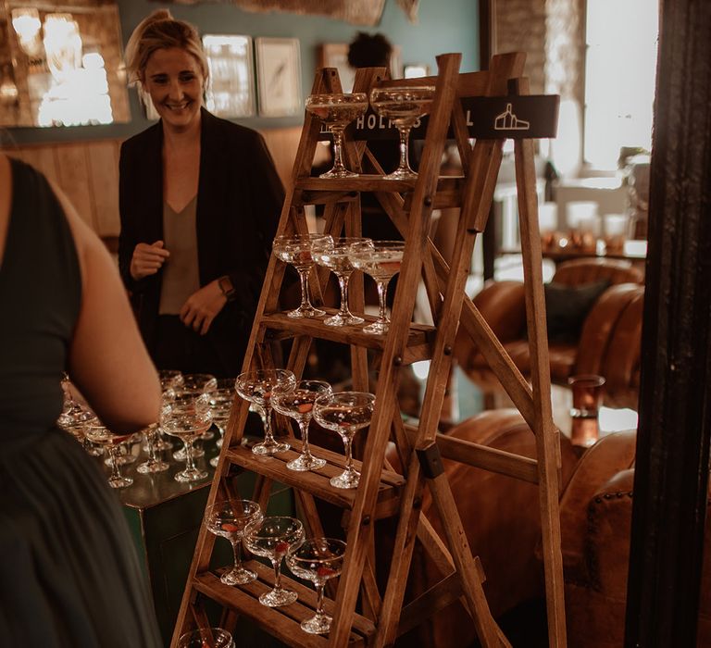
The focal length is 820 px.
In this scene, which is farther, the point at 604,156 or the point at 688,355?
the point at 604,156

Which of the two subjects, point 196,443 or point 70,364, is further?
point 196,443

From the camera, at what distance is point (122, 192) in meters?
2.73

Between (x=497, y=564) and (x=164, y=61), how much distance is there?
1.81 metres

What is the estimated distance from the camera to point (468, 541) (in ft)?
7.39

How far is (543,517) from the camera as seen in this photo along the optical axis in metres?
1.68

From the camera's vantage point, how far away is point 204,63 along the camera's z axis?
8.55 feet

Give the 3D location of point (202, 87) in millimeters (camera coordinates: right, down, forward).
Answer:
(-488, -753, 2621)

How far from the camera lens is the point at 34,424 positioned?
111cm

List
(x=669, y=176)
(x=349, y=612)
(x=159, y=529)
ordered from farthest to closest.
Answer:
(x=159, y=529), (x=349, y=612), (x=669, y=176)

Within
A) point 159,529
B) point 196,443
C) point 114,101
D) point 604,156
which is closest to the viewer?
point 159,529

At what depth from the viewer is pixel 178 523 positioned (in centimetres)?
203

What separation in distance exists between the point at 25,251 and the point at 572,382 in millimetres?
2024

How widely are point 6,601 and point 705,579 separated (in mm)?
1303

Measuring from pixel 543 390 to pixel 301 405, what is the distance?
503mm

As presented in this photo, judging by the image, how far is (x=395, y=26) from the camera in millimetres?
6715

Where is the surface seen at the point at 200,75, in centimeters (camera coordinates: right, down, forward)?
(-49, -78, 260)

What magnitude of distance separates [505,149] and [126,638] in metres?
8.27

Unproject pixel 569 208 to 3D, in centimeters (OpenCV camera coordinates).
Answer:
(149, -80, 574)

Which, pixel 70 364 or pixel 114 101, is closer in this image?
pixel 70 364

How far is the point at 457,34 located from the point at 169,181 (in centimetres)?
525

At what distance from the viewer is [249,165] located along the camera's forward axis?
2.67 m

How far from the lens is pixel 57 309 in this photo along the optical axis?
1.08 m
